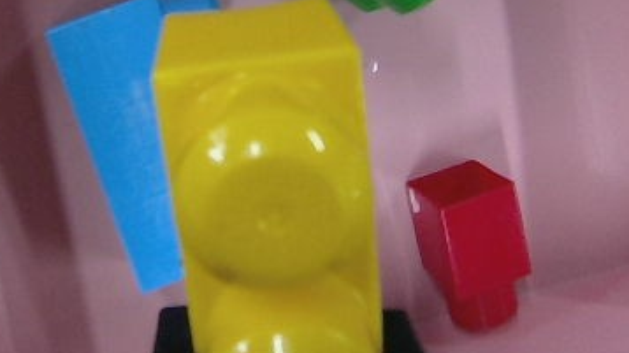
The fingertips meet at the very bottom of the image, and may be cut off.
Left or right of the gripper: the red block located at (x=466, y=206)? right
Does the blue block located at (x=104, y=51) lie left or right of the jaws? left
How far should the hand move laterally to line up with the yellow block located at (x=259, y=86) (m)? Just the number. Use signs: + is right. -0.008
